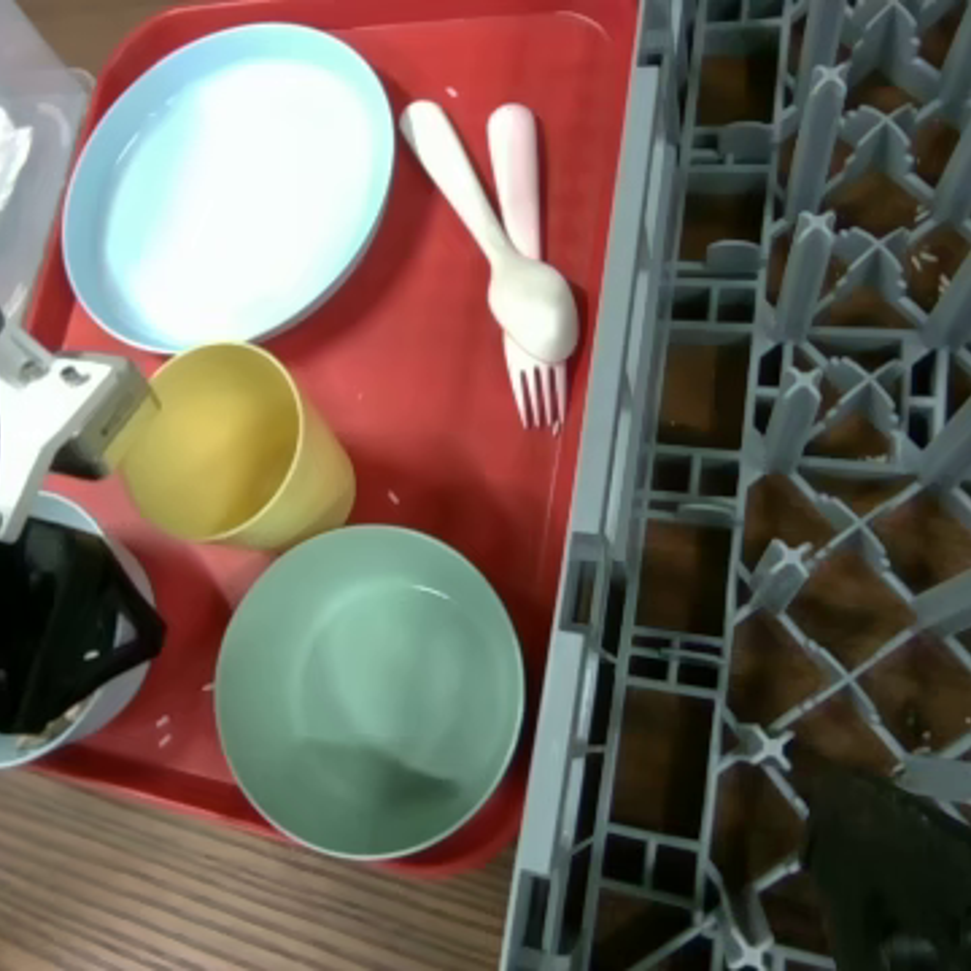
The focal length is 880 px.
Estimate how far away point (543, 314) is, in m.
0.366
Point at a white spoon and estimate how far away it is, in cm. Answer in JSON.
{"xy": [486, 222], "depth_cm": 39.8}
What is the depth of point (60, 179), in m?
0.493
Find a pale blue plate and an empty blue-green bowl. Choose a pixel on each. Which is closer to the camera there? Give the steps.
Pale blue plate: pixel (230, 184), depth: about 45.6 cm
Empty blue-green bowl: pixel (365, 686), depth: about 36.2 cm
Compare the depths: 36.2 < 45.6
Answer: empty blue-green bowl
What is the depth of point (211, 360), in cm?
33.6
